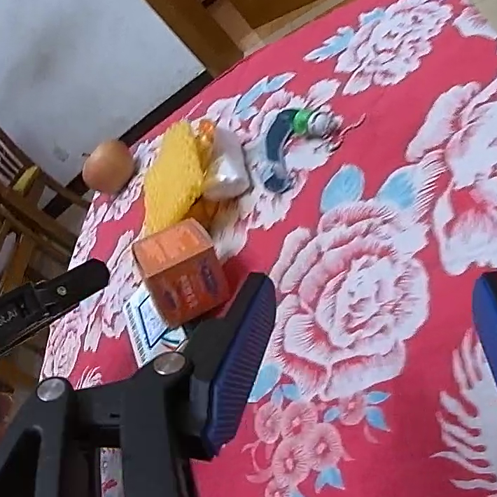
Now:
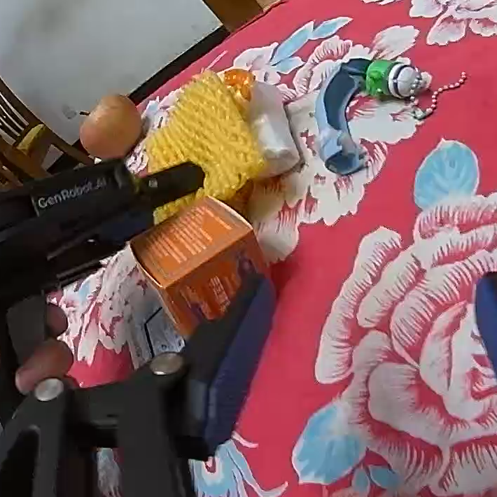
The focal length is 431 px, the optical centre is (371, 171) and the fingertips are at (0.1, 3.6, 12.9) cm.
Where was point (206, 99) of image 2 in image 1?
[182, 144]
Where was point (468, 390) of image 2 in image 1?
[344, 327]
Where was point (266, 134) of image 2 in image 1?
[224, 168]
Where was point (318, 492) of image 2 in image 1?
[250, 408]
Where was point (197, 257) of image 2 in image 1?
[173, 259]
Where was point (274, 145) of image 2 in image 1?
[230, 175]
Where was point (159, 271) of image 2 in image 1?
[147, 266]
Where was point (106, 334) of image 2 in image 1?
[108, 326]
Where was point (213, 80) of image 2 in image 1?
[186, 129]
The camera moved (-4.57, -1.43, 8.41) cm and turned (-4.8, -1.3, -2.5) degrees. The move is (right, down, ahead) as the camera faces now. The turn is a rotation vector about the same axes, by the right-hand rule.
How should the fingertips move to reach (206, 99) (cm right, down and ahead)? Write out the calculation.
In image 1: (182, 144)
Lens distortion: too large to triangulate
Estimated depth ≈ 22.4 cm
Right of the camera ≈ -9.2 cm
Down from the camera ≈ -4.0 cm
Offset = (right, down, depth) − fingertips = (-9.2, -4.0, 22.4) − (0.1, 3.6, 12.9) = (-9.3, -7.6, 9.5) cm
Between the fingers? no
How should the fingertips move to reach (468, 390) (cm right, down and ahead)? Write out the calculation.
In image 1: (344, 327)
Lens distortion: too large to triangulate
Estimated depth ≈ 13.3 cm
Right of the camera ≈ 3.4 cm
Down from the camera ≈ 7.6 cm
Offset = (right, down, depth) − fingertips = (3.4, 7.6, 13.3) − (0.1, 3.6, 12.9) = (3.3, 4.0, 0.4) cm
Between the fingers? no
